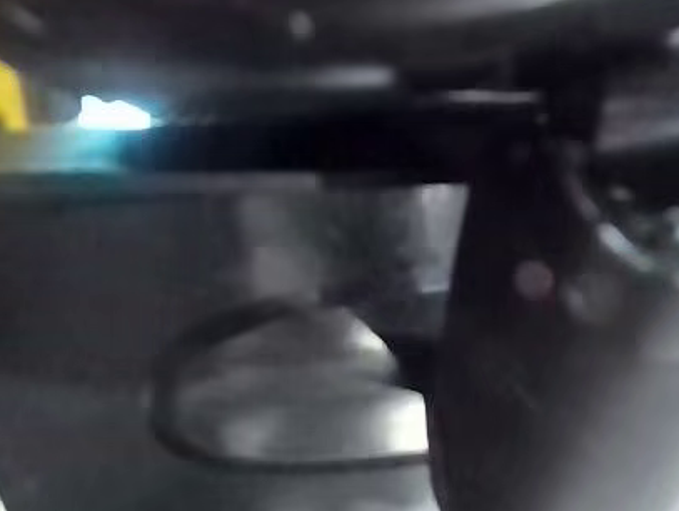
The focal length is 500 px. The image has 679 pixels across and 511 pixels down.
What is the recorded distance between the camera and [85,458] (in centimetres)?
9.9

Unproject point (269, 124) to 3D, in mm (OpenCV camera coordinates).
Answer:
(-9, -16, 62)

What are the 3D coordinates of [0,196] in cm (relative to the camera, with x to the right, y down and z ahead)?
(-4.7, -0.8, 6.9)

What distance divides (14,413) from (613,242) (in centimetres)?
10.1

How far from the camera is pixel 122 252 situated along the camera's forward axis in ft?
0.263

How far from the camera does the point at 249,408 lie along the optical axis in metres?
0.099

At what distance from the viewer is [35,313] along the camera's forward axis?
8.3cm

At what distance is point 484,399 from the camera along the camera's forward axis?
0.058 meters

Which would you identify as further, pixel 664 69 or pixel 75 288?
pixel 75 288

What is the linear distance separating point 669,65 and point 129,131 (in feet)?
0.207

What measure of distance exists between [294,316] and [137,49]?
55 mm

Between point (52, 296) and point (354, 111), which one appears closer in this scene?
point (354, 111)

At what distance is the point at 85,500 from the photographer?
104 millimetres

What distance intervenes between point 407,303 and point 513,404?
0.040 m

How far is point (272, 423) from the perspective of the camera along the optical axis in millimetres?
101

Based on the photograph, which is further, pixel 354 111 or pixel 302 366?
pixel 302 366

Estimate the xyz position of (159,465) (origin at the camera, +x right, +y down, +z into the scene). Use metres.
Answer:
(-0.037, 0.043, 0.103)

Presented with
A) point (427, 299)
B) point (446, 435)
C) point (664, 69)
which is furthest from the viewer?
point (427, 299)

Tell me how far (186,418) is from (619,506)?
0.075 m

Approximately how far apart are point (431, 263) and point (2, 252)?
0.229 feet

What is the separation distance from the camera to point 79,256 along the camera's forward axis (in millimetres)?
79

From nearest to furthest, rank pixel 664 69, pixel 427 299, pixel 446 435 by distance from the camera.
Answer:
1. pixel 664 69
2. pixel 446 435
3. pixel 427 299

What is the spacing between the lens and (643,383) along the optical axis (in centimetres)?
4.3
